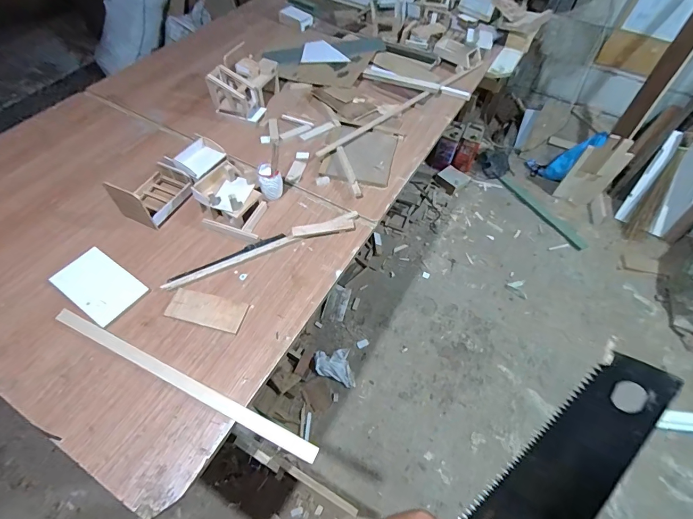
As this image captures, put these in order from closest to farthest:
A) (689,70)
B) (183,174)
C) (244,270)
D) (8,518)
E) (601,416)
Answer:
(601,416) → (244,270) → (183,174) → (8,518) → (689,70)

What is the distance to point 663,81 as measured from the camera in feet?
5.520

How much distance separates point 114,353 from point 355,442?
0.924 meters

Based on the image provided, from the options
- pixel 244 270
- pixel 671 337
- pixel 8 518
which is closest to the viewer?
pixel 244 270

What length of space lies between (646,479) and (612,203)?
4.517 ft

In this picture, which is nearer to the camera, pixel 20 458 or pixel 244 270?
pixel 244 270

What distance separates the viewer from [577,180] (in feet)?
6.361

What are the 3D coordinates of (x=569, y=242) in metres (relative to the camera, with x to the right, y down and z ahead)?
(1.184, -0.092, 1.914)

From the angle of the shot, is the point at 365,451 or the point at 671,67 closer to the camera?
the point at 365,451

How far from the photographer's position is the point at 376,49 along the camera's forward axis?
147.1 cm

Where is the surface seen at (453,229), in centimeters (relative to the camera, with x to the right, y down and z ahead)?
(57.3, -15.8, 193.0)

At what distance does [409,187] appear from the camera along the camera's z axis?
202.3 centimetres

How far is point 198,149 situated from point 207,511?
116.5cm

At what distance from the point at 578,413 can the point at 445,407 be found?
1.322 metres

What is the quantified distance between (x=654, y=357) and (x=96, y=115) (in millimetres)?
2422

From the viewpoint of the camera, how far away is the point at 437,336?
5.213ft

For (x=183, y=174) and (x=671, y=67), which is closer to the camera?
(x=183, y=174)

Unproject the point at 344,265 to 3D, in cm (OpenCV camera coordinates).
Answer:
(-0.6, 1.4, 92.2)

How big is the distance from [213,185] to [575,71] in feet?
6.996

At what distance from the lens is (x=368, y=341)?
1.563 meters

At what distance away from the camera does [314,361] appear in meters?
1.476

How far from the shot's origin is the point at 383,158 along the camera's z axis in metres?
1.140

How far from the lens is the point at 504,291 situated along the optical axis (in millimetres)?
1740
